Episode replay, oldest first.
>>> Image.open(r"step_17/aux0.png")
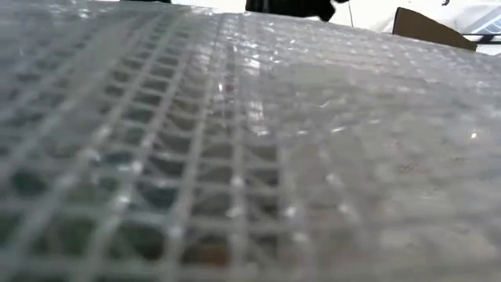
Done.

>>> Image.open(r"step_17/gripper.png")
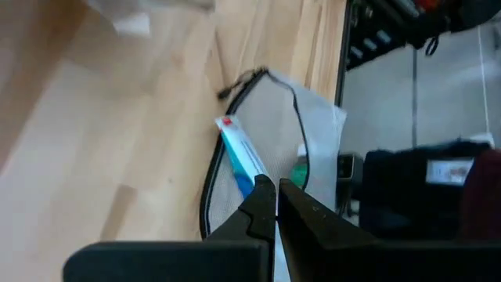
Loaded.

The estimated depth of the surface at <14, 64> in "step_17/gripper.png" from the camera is 9.2 inches.
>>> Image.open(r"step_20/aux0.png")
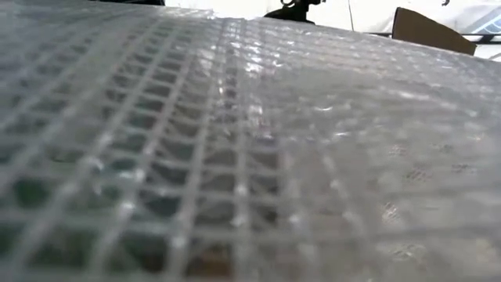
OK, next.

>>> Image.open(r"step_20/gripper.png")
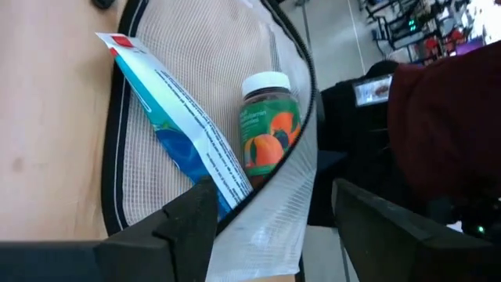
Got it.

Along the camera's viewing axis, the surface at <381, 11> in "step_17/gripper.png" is 23.6 inches out.
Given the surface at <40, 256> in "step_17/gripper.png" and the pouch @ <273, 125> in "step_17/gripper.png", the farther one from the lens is the pouch @ <273, 125> in "step_17/gripper.png".
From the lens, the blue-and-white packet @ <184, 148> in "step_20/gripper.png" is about 7.9 inches away.
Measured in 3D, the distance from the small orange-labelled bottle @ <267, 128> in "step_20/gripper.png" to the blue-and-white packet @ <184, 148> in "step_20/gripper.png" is 3.2 inches.
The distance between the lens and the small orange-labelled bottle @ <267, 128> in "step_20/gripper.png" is 9.5 inches.
